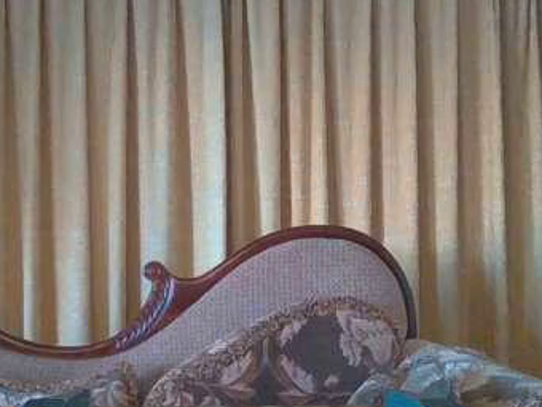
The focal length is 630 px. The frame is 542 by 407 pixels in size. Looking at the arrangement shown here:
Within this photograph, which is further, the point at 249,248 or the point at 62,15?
the point at 62,15

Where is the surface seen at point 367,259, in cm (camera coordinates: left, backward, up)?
(-29.8, -198.2, -17.7)

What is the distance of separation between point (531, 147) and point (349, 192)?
0.775m

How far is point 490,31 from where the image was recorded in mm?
2719

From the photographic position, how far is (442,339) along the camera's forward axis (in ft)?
8.404

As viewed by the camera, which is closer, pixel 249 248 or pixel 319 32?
pixel 249 248

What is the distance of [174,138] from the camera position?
8.220 feet

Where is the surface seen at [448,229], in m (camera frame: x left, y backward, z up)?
(-0.719, -2.624, -0.109)

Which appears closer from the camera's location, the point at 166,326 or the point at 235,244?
the point at 166,326

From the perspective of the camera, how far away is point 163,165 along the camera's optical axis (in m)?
2.488

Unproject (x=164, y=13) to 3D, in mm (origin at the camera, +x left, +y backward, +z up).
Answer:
(430, -2550, 762)

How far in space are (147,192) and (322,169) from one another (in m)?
0.716

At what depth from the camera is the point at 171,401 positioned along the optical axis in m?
1.594

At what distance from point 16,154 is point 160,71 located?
0.664 metres

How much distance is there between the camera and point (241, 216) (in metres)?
2.527

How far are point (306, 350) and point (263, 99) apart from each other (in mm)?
1224

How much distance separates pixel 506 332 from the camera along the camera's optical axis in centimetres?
256.9

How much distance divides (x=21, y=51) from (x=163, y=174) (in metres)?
0.757

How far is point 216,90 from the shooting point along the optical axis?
2.509 m

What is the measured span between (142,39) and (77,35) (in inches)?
10.35

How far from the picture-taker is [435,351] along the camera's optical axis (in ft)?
5.548
